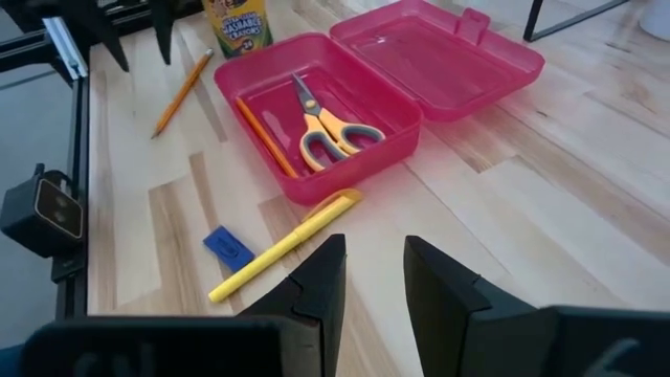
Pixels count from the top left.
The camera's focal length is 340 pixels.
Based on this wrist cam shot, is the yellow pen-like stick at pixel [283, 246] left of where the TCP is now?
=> yes
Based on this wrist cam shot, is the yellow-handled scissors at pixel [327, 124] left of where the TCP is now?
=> yes
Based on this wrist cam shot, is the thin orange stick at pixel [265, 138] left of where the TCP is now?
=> yes
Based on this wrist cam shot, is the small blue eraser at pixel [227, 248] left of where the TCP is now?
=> yes
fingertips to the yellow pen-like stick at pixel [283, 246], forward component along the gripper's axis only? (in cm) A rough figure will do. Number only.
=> 13
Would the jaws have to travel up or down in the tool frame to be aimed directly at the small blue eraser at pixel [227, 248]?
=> down
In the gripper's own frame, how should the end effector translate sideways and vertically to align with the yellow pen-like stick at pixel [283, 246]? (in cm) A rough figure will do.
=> left 5, down 7
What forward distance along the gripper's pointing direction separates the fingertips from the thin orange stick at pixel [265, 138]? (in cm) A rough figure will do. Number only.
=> 24
